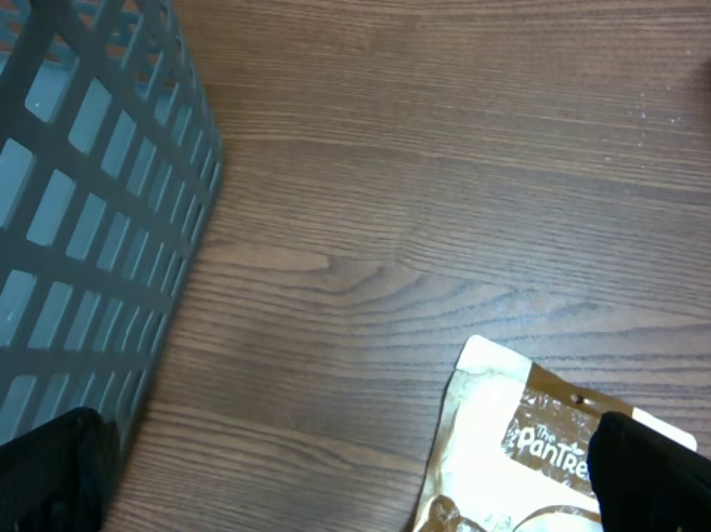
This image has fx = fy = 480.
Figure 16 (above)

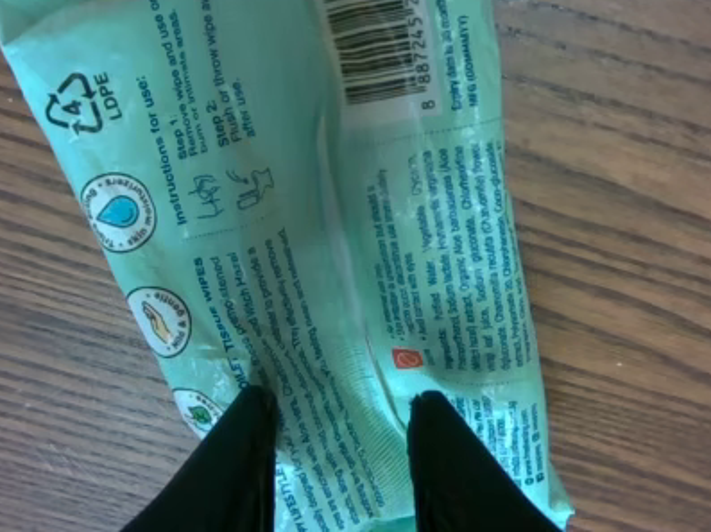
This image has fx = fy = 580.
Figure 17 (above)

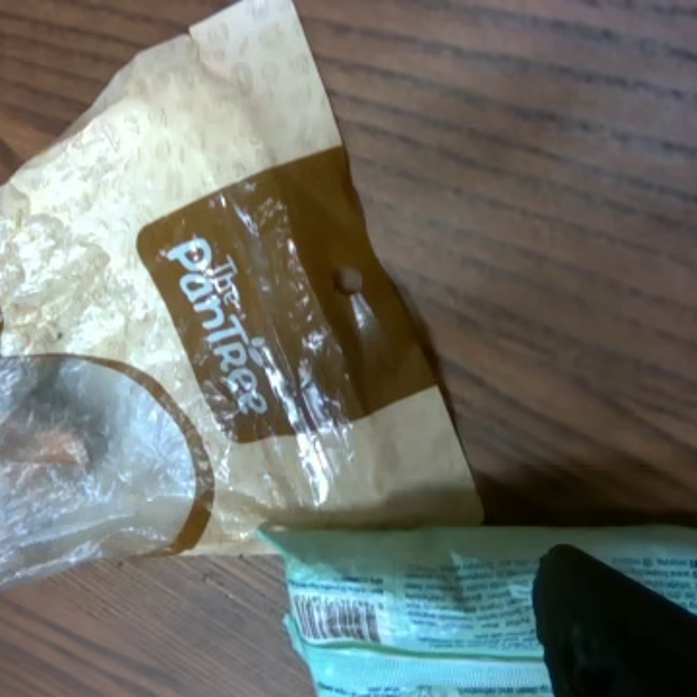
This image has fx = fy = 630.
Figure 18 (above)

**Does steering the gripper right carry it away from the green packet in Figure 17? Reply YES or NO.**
YES

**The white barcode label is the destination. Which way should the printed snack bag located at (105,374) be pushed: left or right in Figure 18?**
right

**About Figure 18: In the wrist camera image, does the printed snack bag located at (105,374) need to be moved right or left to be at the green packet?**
right

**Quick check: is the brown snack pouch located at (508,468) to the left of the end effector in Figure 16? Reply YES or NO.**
NO

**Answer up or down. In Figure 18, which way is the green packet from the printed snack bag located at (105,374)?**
down

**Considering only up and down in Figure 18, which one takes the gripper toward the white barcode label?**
down

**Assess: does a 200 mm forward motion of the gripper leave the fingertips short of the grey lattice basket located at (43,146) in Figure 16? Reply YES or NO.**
NO

